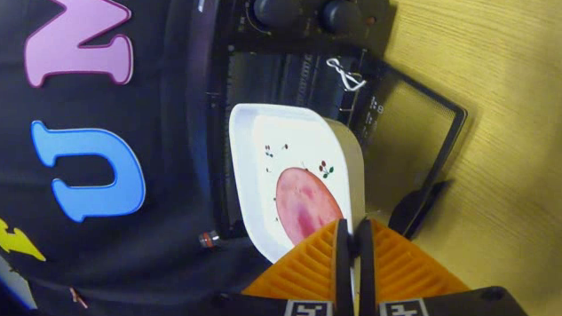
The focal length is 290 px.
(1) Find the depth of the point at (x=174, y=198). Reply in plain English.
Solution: The range from the camera to the point at (x=174, y=198) is 793mm.
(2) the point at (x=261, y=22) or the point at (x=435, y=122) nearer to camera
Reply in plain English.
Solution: In the comparison between the point at (x=261, y=22) and the point at (x=435, y=122), the closer to the camera is the point at (x=261, y=22).
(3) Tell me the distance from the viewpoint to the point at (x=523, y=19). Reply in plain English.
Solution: The camera is separated from the point at (x=523, y=19) by 141mm.
